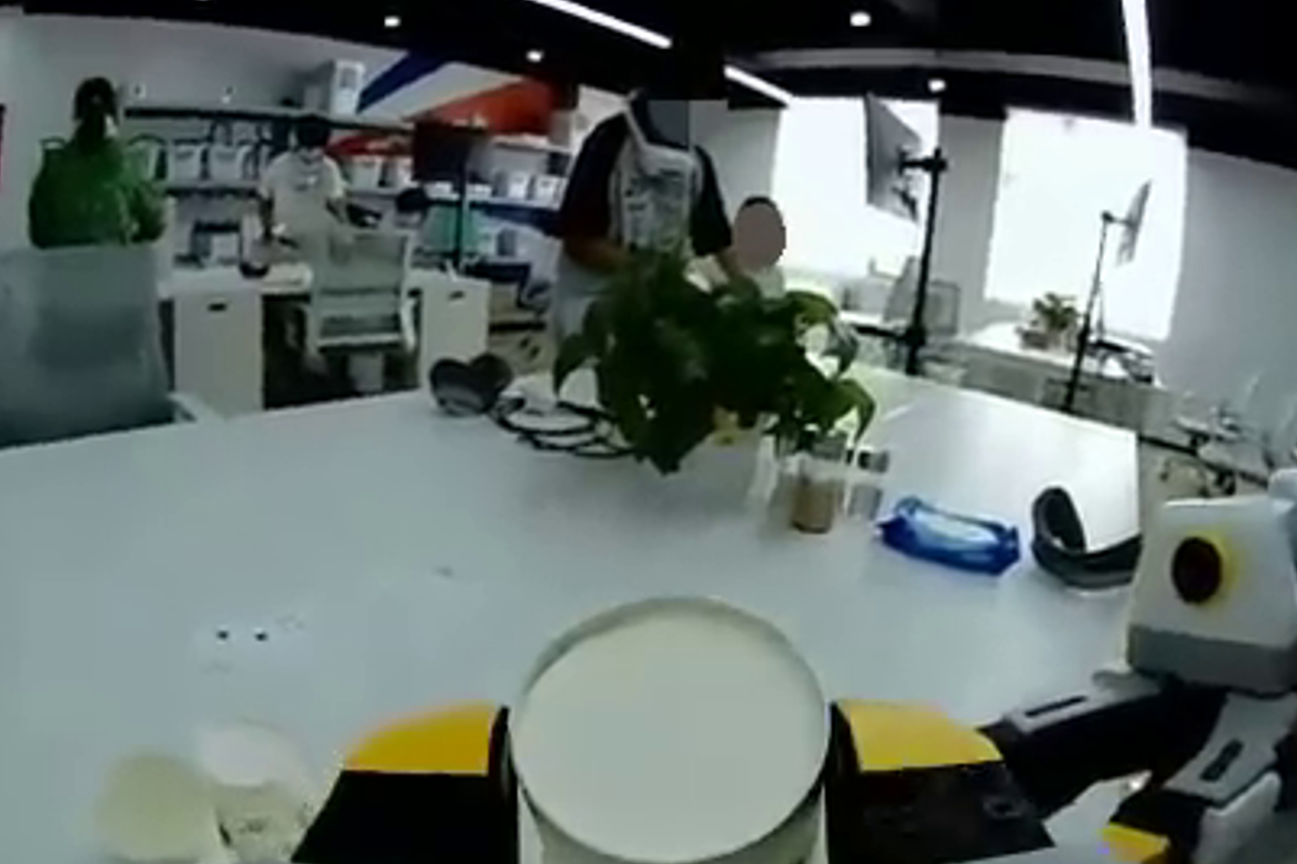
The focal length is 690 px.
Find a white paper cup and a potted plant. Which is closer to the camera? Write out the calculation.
White paper cup: pixel (667, 736), depth: about 9.7 cm
Potted plant: pixel (697, 364), depth: about 74.6 cm
Comparison: 9.7 < 74.6
Closer: white paper cup
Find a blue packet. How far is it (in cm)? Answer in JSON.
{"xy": [942, 535], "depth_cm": 76.0}
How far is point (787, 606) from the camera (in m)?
0.63
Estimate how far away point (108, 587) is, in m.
0.45
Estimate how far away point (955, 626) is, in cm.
60.8
